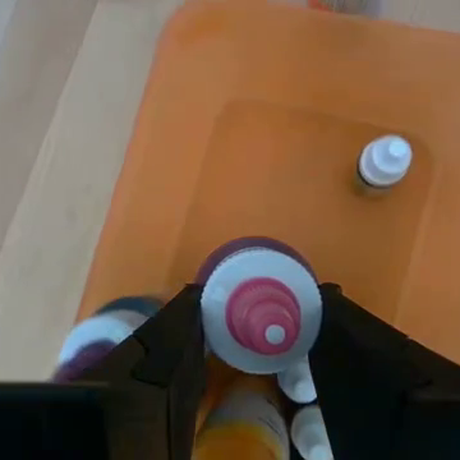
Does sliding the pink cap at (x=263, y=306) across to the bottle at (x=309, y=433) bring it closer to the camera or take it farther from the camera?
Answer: farther
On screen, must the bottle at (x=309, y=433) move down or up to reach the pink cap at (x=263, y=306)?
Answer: up
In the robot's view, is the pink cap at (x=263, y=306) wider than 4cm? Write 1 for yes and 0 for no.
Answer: 0
